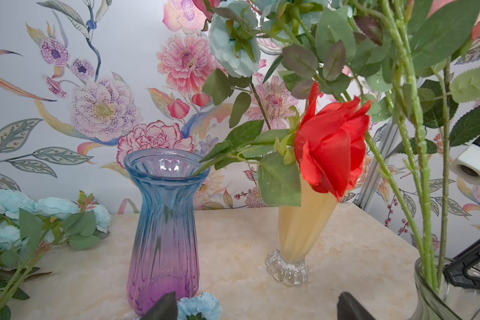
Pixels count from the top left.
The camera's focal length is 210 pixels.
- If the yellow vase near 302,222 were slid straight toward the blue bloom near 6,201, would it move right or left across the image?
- left
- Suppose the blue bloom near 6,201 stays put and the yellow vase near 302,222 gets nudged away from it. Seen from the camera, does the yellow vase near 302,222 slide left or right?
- right
